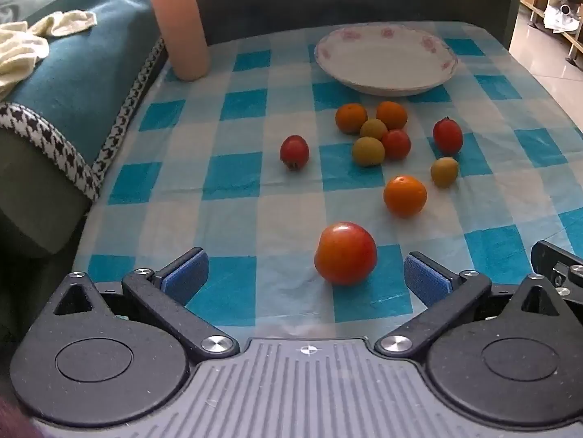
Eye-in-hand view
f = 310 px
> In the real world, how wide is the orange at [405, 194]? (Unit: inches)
1.3 in.
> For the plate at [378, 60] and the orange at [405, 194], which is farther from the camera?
The plate.
